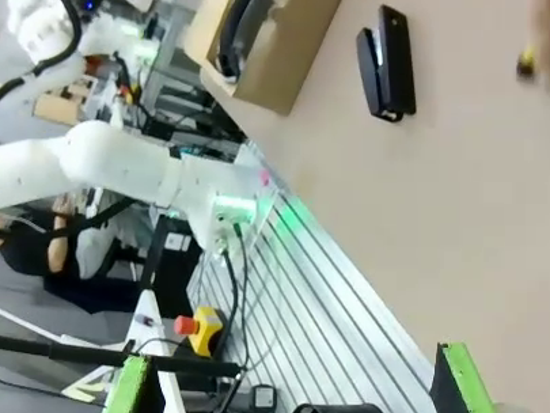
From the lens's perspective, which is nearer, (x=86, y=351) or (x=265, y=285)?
(x=86, y=351)

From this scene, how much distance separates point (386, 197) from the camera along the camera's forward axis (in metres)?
0.456

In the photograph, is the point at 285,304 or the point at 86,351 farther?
the point at 285,304

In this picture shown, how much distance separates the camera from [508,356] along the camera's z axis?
0.989 ft

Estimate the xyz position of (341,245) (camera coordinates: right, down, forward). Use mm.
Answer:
(68, 39, 499)

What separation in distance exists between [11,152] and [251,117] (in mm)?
426

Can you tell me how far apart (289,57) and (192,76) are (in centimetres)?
185.3

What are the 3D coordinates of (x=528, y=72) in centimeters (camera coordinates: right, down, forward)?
(18.6, -10.0, 32.3)

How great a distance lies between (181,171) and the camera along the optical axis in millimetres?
912

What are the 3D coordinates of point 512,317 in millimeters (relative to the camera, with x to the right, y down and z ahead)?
(163, 74, 307)

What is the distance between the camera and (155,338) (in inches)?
40.57

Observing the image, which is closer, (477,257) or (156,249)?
(477,257)

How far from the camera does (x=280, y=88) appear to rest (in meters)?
0.636

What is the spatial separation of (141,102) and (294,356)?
189.5 centimetres

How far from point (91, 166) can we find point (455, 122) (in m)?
0.609

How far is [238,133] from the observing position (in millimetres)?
2690

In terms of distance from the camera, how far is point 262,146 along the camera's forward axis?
2.346 ft

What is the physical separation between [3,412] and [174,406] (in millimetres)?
3218

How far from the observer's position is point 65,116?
3083 mm

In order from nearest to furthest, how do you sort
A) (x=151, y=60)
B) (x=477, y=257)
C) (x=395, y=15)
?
(x=477, y=257) → (x=395, y=15) → (x=151, y=60)

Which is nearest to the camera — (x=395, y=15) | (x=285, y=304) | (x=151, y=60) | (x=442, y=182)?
(x=442, y=182)

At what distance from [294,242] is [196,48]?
375 mm

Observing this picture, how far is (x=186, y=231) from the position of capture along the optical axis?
239.3 centimetres
